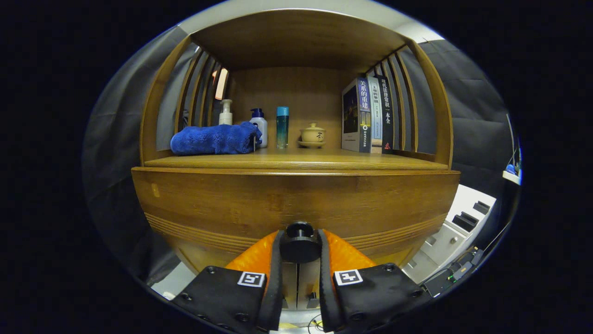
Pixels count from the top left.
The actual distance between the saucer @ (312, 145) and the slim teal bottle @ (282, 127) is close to 0.11 metres.
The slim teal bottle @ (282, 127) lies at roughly 0.44 metres from the camera.
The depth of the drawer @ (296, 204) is 0.16 metres.
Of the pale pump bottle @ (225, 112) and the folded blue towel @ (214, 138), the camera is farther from the pale pump bottle.
